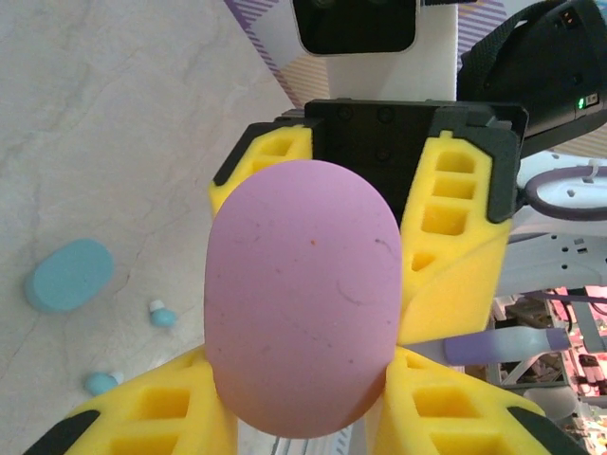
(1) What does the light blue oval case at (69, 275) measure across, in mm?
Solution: 40mm.
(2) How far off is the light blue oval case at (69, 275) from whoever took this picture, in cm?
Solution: 26.3cm.
